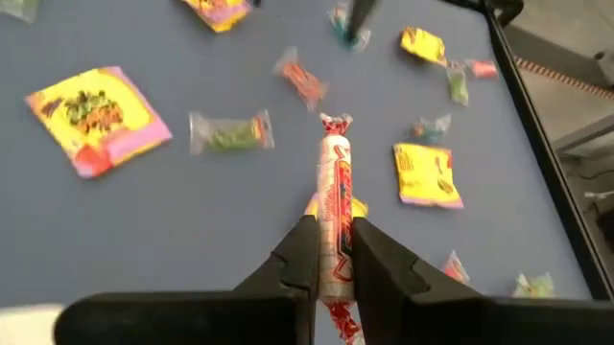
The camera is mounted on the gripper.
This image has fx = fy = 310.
How far does the camera sit from the surface at <577, 294>?
Answer:
about 392 mm
depth from camera for the stick located at <335, 201>
Answer:
about 105 mm
The surface at <537, 118> vs the surface at <94, 144>, which is nearer the lens?
Answer:
the surface at <94, 144>
which of the surface at <184, 251> and the surface at <151, 66> does the camera see from farther away
Answer:
the surface at <151, 66>
Tell me which of the surface at <51, 225> and the surface at <260, 50> sits nearer to the lens.
Answer:
the surface at <51, 225>
what is distance between the surface at <94, 144> and the stick located at <335, 201>
Answer:
about 229 mm
